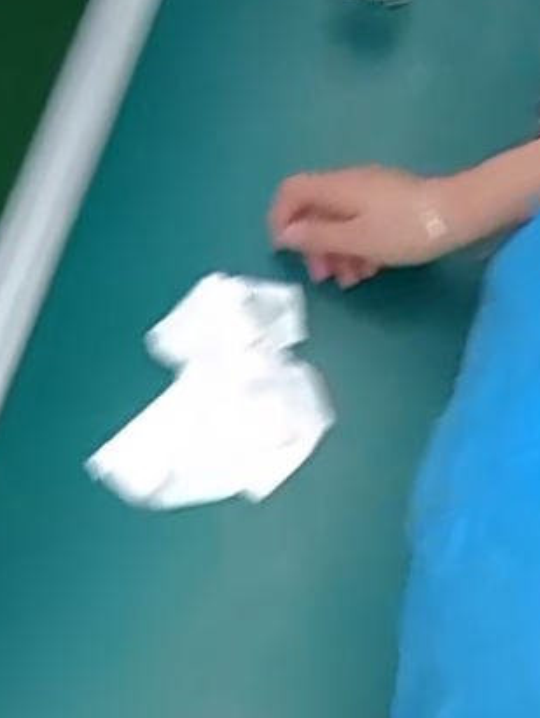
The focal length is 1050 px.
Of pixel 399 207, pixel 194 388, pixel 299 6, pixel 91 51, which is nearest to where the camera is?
pixel 399 207

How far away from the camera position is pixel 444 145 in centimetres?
81.5

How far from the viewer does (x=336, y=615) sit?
0.79 meters

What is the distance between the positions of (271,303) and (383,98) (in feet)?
0.68

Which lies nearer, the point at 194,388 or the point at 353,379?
the point at 194,388

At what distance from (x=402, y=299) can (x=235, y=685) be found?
0.29 metres

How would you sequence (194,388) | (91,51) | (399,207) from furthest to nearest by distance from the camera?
(91,51) > (194,388) > (399,207)

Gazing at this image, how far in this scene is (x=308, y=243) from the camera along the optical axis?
66.4 centimetres

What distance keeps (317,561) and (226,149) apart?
33.4 centimetres

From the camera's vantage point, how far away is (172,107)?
2.692 ft

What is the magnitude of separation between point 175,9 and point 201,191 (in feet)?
0.49

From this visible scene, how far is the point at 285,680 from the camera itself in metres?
0.77

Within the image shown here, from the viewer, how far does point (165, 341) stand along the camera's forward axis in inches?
26.77

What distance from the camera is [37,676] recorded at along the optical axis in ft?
2.38

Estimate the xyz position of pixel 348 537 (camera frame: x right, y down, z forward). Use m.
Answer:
(0.059, 0.130, 0.790)

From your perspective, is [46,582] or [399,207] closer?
[399,207]

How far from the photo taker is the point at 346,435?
0.78 meters

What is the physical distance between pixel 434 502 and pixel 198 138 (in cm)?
46.4

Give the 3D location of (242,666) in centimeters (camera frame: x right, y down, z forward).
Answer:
(-1.8, 21.3, 76.7)

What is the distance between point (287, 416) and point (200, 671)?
8.21 inches

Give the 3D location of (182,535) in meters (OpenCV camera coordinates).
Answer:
(-0.059, 0.121, 0.753)

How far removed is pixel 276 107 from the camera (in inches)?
33.86
